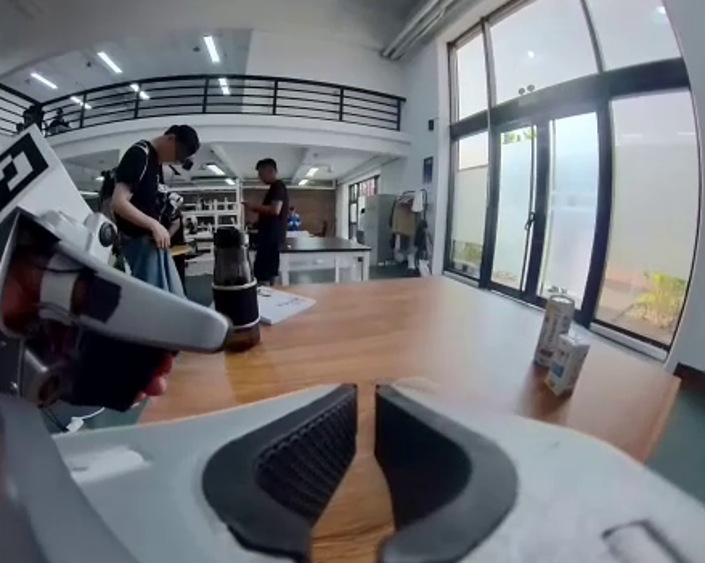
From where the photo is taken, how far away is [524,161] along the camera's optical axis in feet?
7.79

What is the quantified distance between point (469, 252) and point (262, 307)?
3.63 metres

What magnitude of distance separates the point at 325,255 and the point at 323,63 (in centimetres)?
422.0

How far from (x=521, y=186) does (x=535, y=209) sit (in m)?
0.38

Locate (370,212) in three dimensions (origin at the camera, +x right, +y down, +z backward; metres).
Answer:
(0.384, -1.525, -5.195)

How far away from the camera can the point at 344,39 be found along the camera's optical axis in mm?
3448

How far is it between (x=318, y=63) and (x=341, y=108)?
1027mm

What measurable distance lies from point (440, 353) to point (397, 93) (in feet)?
17.86

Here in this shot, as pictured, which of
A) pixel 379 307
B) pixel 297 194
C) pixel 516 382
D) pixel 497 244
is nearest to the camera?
pixel 516 382

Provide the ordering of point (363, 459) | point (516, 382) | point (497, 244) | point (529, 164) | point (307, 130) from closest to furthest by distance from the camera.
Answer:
point (363, 459), point (516, 382), point (529, 164), point (497, 244), point (307, 130)

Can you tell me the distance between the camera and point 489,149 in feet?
9.13

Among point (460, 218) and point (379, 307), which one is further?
point (460, 218)

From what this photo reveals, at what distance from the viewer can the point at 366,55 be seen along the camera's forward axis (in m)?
3.69

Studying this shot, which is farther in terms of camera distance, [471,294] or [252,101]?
[252,101]

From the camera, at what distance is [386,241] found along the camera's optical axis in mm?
4949

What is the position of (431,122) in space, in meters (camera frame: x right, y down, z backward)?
(1.315, -2.690, -3.482)

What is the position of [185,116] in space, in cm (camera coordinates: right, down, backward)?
(-268.3, -253.7, -292.6)

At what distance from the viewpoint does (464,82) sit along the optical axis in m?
2.97

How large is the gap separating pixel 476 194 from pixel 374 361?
3.68m

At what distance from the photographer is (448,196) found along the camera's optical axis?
373.9 cm

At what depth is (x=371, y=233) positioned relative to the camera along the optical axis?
523.8 cm

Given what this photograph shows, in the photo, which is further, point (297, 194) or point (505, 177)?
point (297, 194)

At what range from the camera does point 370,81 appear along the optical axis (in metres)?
3.87
